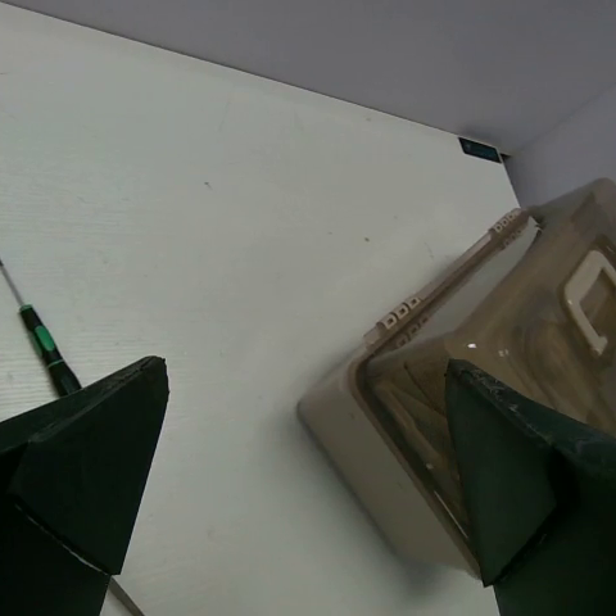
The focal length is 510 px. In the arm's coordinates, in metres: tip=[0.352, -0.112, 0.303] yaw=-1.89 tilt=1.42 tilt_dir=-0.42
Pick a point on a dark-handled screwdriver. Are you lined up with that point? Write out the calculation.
Dark-handled screwdriver: at (64, 381)
Spot straight below the gripper: (92, 493)
Offset right in the picture ≈ -0.038 m
Offset up in the picture ≈ 0.073 m
Picture right, in the arm's axes = (cos(yaw), sin(yaw)) = (cos(-1.89), sin(-1.89)) = (-0.314, -0.949)
Picture up, in the arm's axes = (-sin(yaw), cos(yaw)) = (0.949, -0.314)
Move = offset right * picture right + offset up * picture up = -0.038 * (-0.314, -0.949) + 0.073 * (0.949, -0.314) = (0.081, 0.013) m
Goal = tip + move = (0.352, -0.112) + (0.081, 0.013) = (0.433, -0.099) m
Length of the move = sqrt(0.081^2 + 0.013^2) = 0.082 m
Lined up (within 0.02 m)? 0.082 >= 0.02, so no
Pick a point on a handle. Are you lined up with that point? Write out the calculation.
Handle: at (594, 263)
Spot straight below the gripper: (92, 493)
Offset right in the picture ≈ 0.349 m
Offset up in the picture ≈ 0.207 m
Picture right, in the arm's axes = (cos(yaw), sin(yaw)) = (cos(-1.89), sin(-1.89)) = (-0.314, -0.949)
Picture up, in the arm's axes = (-sin(yaw), cos(yaw)) = (0.949, -0.314)
Move = offset right * picture right + offset up * picture up = 0.349 * (-0.314, -0.949) + 0.207 * (0.949, -0.314) = (0.087, -0.396) m
Goal = tip + move = (0.352, -0.112) + (0.087, -0.396) = (0.439, -0.508) m
Length of the move = sqrt(0.087^2 + (-0.396)^2) = 0.405 m
Lined up (within 0.02 m)? 0.405 >= 0.02, so no
